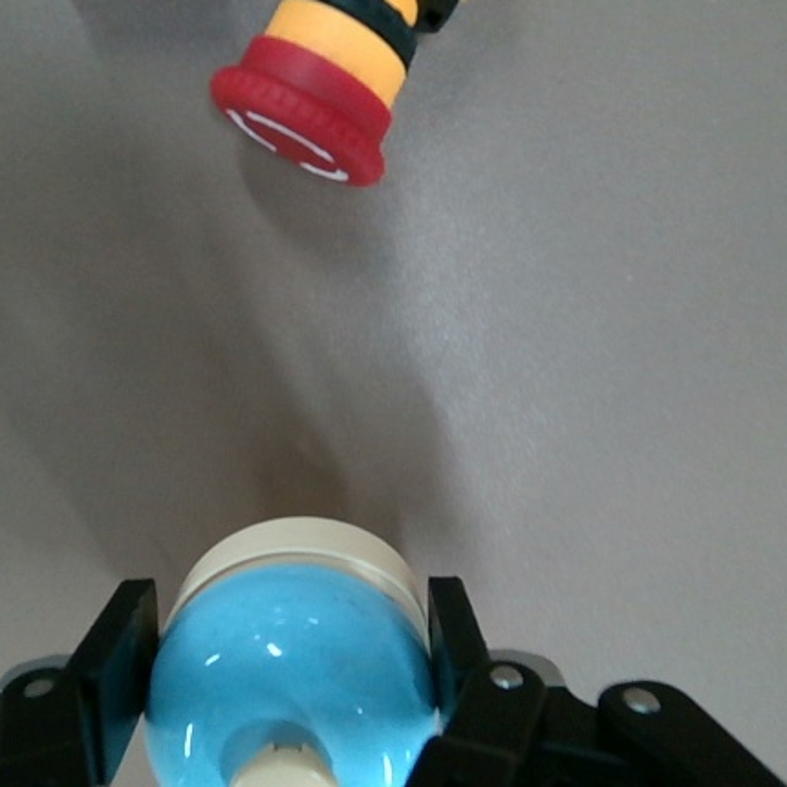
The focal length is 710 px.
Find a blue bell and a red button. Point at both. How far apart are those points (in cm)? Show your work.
Blue bell: at (291, 678), depth ≈ 12.5 cm
Red button: at (317, 94), depth ≈ 13.2 cm
Gap in the image plane ≈ 10.6 cm
Depth gap = 13.2 - 12.5 = 0.7 cm
Distance = sqrt(gap in the image plane^2 + depth gap^2) = sqrt(10.6^2 + 0.7^2) = 10.6 cm
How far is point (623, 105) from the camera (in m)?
0.165
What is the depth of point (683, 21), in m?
0.162
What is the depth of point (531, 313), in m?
0.172
